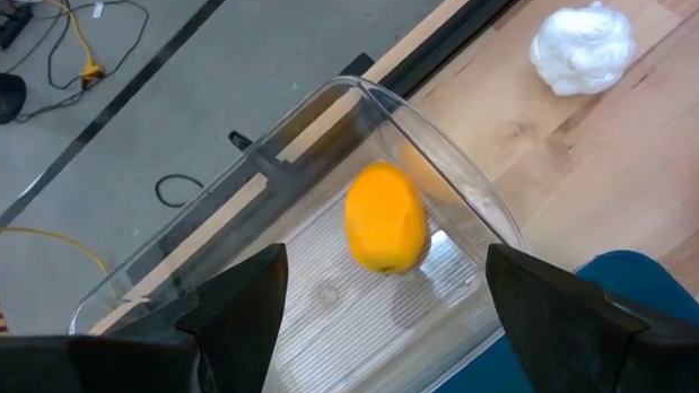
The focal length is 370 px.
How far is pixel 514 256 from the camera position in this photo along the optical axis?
0.094 meters

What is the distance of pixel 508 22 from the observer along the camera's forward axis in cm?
28.9

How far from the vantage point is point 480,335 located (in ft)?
0.795

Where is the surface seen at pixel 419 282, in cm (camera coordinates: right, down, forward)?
(5.1, 6.3, 26.8)

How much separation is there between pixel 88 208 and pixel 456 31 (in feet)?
5.755

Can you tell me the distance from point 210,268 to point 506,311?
27.9 cm

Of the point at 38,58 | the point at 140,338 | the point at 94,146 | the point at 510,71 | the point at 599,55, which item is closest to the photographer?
the point at 140,338

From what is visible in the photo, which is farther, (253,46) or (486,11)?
(253,46)

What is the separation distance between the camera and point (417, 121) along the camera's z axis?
0.190 m

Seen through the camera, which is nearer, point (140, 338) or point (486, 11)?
point (140, 338)

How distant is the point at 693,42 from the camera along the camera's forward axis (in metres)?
0.247

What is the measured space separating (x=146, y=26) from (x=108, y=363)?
79.82 inches

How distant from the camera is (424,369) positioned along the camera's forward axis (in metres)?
0.253

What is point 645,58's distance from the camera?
254mm

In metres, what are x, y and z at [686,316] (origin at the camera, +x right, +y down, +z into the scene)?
(0.156, 0.056, 0.166)

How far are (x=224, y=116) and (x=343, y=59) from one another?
1.686ft

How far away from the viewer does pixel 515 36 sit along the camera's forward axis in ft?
0.934
